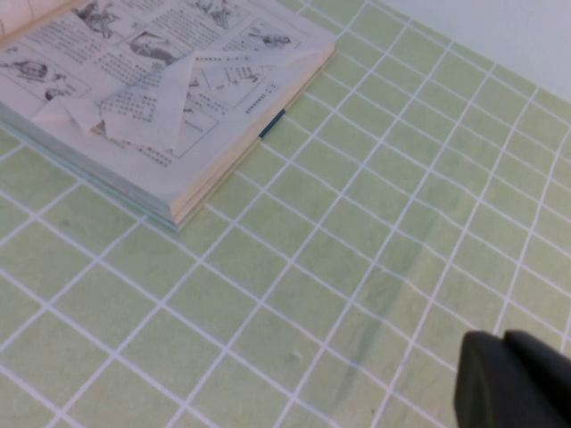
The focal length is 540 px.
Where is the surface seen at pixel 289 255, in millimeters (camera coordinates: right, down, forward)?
(4, 20, 367)

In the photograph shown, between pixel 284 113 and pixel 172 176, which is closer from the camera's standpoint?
pixel 172 176

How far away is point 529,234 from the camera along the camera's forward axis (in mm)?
442

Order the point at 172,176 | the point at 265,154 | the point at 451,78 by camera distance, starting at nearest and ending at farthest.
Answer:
the point at 172,176, the point at 265,154, the point at 451,78

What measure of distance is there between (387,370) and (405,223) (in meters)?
0.121

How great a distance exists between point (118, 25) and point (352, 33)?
224mm

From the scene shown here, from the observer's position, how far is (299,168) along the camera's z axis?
0.415 m

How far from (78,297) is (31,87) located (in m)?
0.153

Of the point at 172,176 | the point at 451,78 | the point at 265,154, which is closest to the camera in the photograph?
the point at 172,176

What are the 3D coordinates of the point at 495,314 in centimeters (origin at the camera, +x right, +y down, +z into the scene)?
(15.1, 6.3, 38.8)

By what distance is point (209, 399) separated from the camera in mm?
301

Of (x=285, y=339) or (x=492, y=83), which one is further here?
(x=492, y=83)

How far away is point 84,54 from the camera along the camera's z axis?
0.397 metres

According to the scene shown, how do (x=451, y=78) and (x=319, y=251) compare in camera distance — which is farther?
(x=451, y=78)

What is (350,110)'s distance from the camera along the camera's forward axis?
46.9 cm

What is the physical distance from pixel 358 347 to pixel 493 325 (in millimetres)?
108

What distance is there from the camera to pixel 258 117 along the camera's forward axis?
0.406m

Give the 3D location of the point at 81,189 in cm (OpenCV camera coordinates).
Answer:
(-13.0, -2.3, 35.1)

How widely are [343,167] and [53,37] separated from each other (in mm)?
235

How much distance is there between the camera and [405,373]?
342mm

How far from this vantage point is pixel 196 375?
30.6 cm

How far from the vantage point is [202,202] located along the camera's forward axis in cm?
37.0

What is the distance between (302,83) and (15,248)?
0.259m
